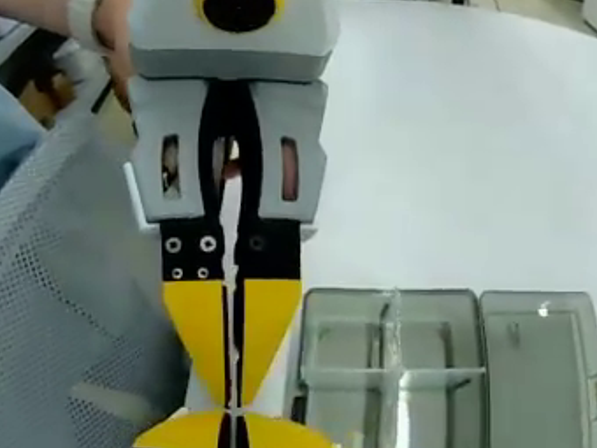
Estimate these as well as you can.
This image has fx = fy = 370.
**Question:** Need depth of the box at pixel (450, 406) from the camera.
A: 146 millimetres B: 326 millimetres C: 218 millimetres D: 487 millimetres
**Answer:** C

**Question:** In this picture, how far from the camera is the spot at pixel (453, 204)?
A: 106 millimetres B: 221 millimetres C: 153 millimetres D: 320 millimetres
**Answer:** D

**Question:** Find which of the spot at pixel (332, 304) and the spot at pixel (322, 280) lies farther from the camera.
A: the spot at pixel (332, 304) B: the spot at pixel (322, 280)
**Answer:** B

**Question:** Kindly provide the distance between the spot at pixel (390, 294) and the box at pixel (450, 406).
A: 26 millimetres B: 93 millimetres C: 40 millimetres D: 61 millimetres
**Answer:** B

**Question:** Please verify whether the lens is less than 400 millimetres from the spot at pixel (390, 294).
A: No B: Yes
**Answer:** B

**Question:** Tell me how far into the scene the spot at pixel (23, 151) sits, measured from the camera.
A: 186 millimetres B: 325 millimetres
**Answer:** A

